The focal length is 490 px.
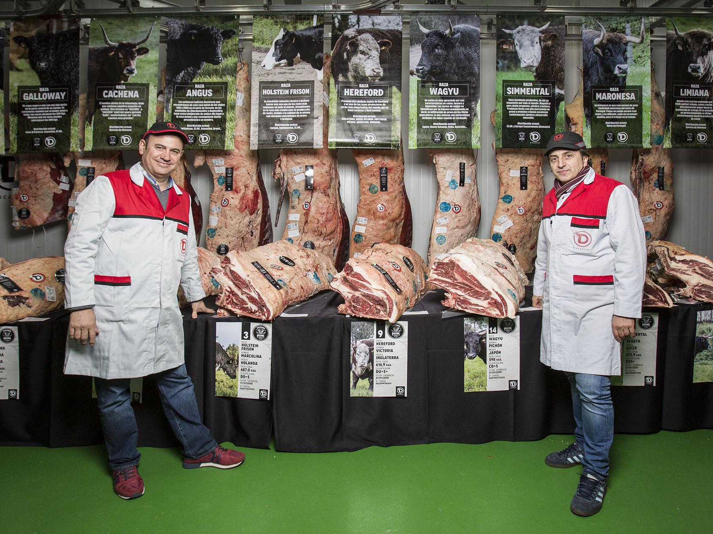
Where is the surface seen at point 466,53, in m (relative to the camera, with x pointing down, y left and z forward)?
(-1.83, -0.94, 4.24)

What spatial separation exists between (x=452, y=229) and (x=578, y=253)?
1.89 meters

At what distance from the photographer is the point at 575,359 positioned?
2.73 meters

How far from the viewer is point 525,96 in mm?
4292

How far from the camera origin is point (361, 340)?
321 cm

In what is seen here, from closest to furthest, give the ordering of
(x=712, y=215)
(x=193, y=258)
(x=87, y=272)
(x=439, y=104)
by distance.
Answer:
(x=87, y=272), (x=193, y=258), (x=439, y=104), (x=712, y=215)

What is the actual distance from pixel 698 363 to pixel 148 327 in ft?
12.1

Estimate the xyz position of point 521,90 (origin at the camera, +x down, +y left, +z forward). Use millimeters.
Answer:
(-1524, -1428, 4292)

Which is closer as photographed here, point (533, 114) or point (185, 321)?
point (185, 321)

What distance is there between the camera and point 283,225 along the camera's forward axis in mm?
5050

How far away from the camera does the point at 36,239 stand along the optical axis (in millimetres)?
5030

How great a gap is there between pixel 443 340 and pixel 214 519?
1.71 meters

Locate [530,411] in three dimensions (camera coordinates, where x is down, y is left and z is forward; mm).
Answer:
(974, -1172, 3345)

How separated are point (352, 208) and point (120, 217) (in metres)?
2.73

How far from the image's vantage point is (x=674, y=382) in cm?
351

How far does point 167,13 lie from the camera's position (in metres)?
4.28

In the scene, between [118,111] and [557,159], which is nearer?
[557,159]

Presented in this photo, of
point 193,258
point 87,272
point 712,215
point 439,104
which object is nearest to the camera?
point 87,272

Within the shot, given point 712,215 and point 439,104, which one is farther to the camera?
point 712,215

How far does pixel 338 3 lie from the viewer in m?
4.21

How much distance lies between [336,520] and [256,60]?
3.61 m

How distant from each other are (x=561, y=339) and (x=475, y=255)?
0.86 metres

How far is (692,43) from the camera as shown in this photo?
4.34 meters
